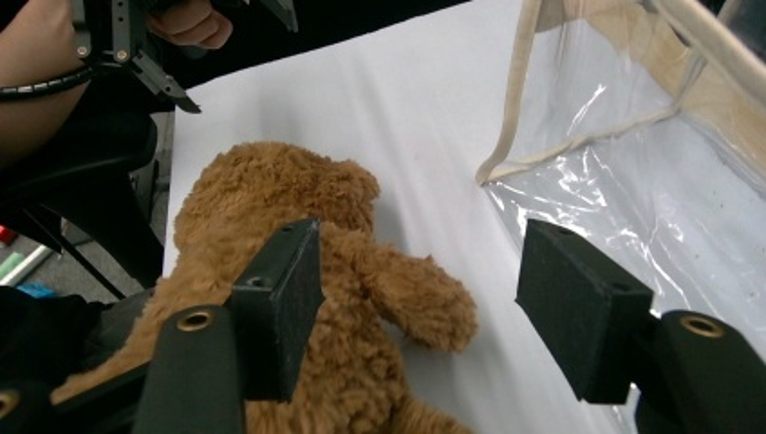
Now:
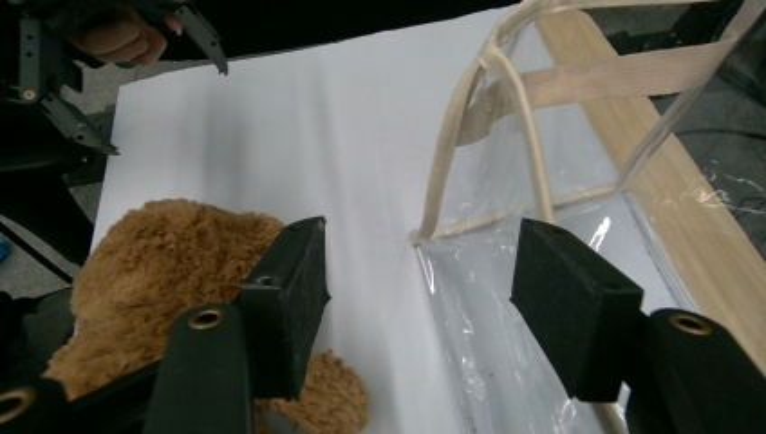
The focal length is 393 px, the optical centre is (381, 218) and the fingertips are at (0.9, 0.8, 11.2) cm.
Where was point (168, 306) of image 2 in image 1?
[276, 211]
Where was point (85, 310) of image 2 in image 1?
[192, 236]
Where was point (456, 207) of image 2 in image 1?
[516, 147]
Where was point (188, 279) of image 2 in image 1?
[289, 192]
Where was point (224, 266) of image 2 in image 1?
[318, 185]
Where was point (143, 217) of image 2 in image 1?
[236, 152]
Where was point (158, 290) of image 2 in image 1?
[263, 201]
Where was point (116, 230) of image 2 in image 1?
[211, 166]
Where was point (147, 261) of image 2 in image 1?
[248, 179]
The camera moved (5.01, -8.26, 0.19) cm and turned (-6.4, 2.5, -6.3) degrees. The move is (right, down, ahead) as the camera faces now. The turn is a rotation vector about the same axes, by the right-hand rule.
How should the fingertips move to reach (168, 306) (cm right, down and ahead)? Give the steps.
Same point in image 1: (276, 211)
Lens distortion: small
With the camera's turn undone = (276, 211) rotated by (6.4, -2.5, 6.3) degrees = (260, 154)
Shift in y = 154 − 306 = -152 px
Pixels from centre = 154 − 218 = -64 px
Depth = (focal length × move down − pixels from centre × move ahead) / shift = (393 × (-8.26) − (-64) × 0.19) / (-152) = (-3246.18 − (-12.16)) / (-152) = -3234.02 / (-152) = 21.3 cm
Right of the camera = (x − centre x) × depth / focal length = (168 − 381) × 21.3 / 393 = -11.5 cm
Down from the camera = (y − centre y) × depth / focal length = (306 − 218) × 21.3 / 393 = 4.8 cm
Offset = (right, down, depth) − fingertips = (-11.5, 4.8, 21.3) − (0.9, 0.8, 11.2) = (-12.4, 4.0, 10.1) cm
Between the fingers? no
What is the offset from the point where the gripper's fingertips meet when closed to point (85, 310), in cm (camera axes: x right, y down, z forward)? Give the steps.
Same point in image 1: (192, 236)
Lens distortion: small
With the camera's turn undone = (192, 236) rotated by (6.4, -2.5, 6.3) degrees = (171, 170)
Shift in y = 170 − 310 = -140 px
Pixels from centre = 170 − 218 = -48 px
Depth = (focal length × move down − pixels from centre × move ahead) / shift = (393 × (-8.26) − (-48) × 0.19) / (-140) = (-3246.18 − (-9.12)) / (-140) = -3237.06 / (-140) = 23.1 cm
Right of the camera ≈ -17.6 cm
Down from the camera ≈ 5.5 cm
Offset = (right, down, depth) − fingertips = (-17.6, 5.5, 23.1) − (0.9, 0.8, 11.2) = (-18.5, 4.7, 11.9) cm
Between the fingers? no
